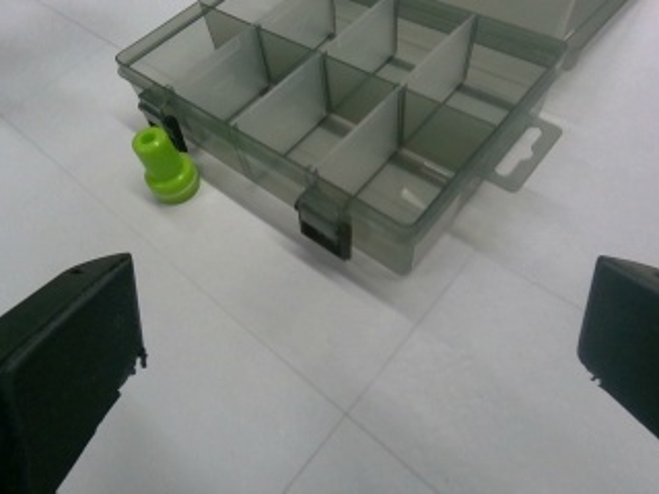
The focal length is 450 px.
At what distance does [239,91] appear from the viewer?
0.852 feet

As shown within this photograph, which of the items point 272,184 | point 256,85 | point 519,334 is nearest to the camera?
point 519,334

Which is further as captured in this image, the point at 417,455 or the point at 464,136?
the point at 464,136

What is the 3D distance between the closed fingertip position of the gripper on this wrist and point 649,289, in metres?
0.06

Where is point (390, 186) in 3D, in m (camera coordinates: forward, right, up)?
(0.226, 0.030, 0.031)

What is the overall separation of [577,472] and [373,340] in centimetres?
8.4

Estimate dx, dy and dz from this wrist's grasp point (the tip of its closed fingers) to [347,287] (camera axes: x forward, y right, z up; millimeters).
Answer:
(89, 2, -12)

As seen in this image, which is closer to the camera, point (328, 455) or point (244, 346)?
point (328, 455)

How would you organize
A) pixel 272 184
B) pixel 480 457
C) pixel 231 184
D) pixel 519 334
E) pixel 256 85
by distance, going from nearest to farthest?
pixel 480 457
pixel 519 334
pixel 272 184
pixel 231 184
pixel 256 85

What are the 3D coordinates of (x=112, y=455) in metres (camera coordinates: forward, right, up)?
(0.174, -0.086, -0.083)

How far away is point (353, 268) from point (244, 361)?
0.06m

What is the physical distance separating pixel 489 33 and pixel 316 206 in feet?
0.44

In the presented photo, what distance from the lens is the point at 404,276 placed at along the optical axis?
0.20m

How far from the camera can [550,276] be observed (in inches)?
7.65

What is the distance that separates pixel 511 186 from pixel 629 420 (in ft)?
0.31

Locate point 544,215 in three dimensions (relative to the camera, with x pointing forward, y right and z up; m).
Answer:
(0.211, 0.100, 0.015)

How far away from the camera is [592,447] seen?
15.9 cm

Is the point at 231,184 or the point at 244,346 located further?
the point at 231,184

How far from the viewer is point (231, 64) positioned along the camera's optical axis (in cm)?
24.4

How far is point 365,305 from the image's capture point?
196 millimetres

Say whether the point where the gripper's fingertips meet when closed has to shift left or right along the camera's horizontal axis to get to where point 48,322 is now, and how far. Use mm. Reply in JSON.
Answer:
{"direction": "left", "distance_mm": 46}

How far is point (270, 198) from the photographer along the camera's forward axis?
0.763ft

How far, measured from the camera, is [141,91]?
0.788ft

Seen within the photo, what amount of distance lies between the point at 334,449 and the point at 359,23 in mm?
205

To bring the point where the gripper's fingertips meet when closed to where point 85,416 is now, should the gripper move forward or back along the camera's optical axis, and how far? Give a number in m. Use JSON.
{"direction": "back", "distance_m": 0.043}

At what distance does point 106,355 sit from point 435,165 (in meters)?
0.19

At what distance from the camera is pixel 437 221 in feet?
0.58
